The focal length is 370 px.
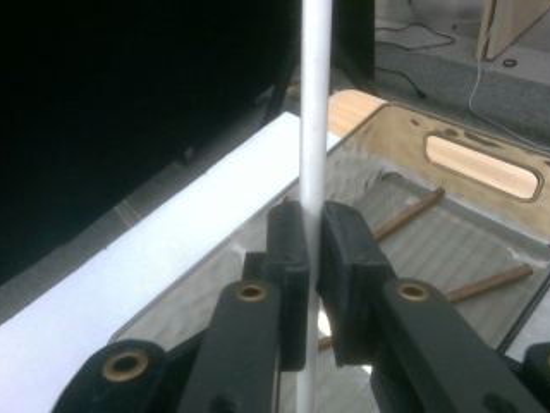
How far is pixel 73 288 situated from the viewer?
0.343 meters

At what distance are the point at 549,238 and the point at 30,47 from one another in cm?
108.2

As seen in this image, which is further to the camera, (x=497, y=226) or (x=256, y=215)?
(x=497, y=226)

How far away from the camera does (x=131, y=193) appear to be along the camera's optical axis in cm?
133.1

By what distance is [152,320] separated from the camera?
22.5 centimetres

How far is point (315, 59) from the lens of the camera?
8.4 cm

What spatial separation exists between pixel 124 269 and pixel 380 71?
1.625m

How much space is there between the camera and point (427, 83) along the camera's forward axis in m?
1.543

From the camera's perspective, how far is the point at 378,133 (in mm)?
301

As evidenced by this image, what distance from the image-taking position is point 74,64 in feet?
3.222

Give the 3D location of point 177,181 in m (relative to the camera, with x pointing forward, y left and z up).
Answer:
(1.434, 0.371, 0.095)

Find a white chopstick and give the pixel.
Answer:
[313, 104]

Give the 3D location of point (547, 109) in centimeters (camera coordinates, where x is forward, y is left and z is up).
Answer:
(128.9, -95.3, 34.0)

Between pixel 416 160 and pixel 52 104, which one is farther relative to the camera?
pixel 52 104

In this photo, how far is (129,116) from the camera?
3.858ft

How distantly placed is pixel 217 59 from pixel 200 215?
105.4 cm

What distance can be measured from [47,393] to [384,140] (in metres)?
0.330

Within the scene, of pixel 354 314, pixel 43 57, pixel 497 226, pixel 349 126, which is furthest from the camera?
pixel 43 57
